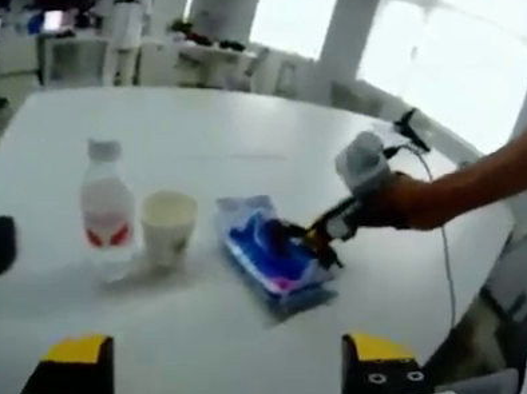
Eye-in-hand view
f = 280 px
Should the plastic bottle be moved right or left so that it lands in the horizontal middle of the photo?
right
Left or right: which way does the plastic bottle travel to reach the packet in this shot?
right
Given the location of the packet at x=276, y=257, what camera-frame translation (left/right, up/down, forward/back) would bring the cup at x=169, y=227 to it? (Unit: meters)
right by 0.128 / down by 0.043 / forward by 0.078
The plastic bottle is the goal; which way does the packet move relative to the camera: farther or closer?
closer
